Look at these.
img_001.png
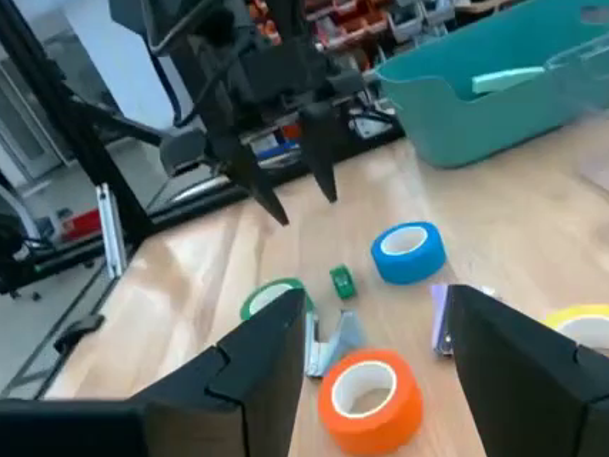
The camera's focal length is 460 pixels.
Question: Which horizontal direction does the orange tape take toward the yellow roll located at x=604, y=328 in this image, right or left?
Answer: Right.

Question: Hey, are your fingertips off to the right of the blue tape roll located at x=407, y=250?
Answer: No.

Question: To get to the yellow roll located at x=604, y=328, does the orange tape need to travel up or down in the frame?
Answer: Up.

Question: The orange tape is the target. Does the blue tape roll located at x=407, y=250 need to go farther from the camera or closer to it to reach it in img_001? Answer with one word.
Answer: Closer.

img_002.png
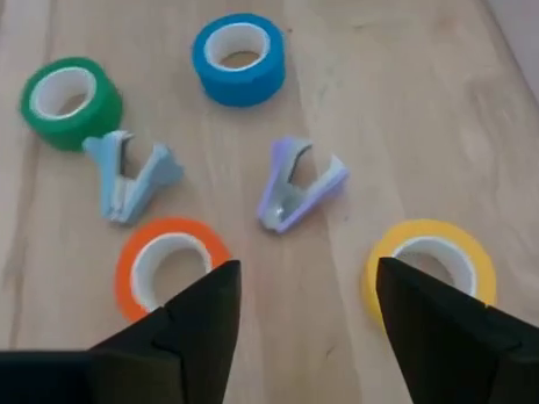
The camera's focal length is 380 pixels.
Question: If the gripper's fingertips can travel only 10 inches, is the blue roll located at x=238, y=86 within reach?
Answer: Yes.

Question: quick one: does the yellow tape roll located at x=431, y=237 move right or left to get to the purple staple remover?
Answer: Left.

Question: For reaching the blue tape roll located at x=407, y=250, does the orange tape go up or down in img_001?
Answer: Up.

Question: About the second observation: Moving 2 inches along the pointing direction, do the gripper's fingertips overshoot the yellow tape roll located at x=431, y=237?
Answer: No.

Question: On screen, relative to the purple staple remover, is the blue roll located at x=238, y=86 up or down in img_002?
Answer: Up.

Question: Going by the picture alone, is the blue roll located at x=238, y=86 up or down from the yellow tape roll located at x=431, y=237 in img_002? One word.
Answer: Up.

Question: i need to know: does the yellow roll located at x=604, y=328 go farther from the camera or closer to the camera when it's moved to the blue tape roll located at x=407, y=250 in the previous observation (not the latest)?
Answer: Farther.

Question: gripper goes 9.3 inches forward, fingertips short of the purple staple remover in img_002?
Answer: No.

